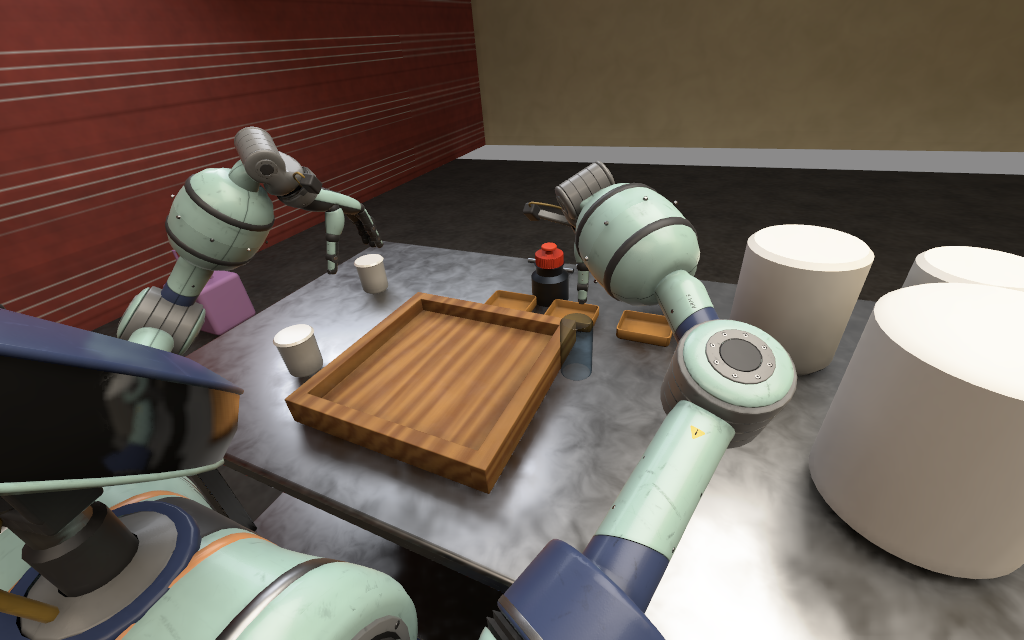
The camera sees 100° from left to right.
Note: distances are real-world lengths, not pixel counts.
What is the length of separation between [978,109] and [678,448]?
7.301 metres

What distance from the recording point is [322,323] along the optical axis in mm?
1171

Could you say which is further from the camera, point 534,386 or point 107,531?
point 534,386

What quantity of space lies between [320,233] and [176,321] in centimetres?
409.4

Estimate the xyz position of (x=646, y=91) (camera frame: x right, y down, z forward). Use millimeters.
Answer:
(1910, -3245, 6144)

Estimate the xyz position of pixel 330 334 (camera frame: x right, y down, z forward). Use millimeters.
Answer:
(-470, 38, 1121)

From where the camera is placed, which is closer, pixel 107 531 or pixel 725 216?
pixel 107 531

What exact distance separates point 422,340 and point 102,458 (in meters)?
0.884

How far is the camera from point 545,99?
6.768 meters

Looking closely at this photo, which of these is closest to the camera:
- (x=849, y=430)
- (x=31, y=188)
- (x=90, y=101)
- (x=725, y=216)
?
(x=849, y=430)

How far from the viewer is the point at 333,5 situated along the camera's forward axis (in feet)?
14.339

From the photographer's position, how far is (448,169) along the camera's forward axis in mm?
6271

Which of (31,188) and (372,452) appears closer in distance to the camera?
(372,452)

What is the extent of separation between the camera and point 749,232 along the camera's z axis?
11.887 ft

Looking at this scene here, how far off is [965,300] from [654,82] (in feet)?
21.637

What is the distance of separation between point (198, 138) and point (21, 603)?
13.955 ft

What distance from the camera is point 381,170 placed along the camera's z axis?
17.632ft

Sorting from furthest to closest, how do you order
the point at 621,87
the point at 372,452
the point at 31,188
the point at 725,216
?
the point at 621,87
the point at 725,216
the point at 31,188
the point at 372,452

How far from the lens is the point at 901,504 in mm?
516

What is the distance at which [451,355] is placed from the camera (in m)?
0.964

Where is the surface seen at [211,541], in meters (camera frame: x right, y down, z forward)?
(-0.198, 0.146, 0.285)

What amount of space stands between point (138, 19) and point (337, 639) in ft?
14.251

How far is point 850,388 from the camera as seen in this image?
561 mm
